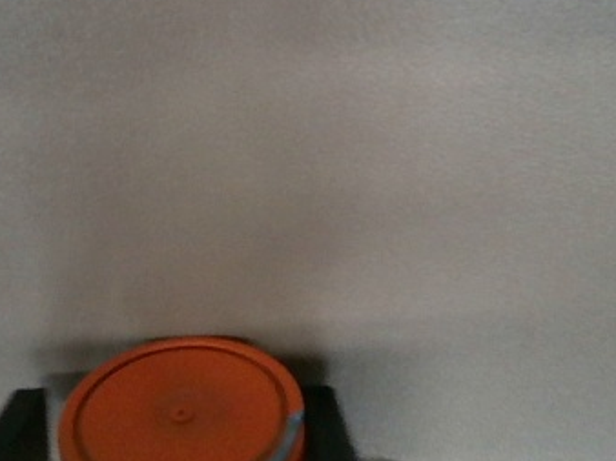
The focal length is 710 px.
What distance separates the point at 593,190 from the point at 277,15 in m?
0.068

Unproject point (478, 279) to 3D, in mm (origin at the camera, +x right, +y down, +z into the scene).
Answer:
(33, 9, 146)

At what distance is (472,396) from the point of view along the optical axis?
0.160 metres

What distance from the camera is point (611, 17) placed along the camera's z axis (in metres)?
0.124

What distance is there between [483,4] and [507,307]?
0.061m

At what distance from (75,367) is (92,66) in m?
0.066

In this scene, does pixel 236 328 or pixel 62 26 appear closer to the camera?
pixel 62 26

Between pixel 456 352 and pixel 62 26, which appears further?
pixel 456 352

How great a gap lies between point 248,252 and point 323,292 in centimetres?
1.7

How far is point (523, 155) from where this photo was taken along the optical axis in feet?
0.441

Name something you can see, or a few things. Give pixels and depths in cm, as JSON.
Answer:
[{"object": "orange cylinder", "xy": [181, 454], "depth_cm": 12.3}]

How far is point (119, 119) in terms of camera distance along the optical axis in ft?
0.409

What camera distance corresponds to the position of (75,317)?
0.471 feet

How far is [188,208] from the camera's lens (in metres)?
0.134

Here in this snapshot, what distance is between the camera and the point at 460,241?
0.465 ft

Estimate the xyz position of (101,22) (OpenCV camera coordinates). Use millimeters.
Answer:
(-36, -36, 116)

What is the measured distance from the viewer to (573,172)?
0.448 ft

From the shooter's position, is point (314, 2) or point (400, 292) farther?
point (400, 292)
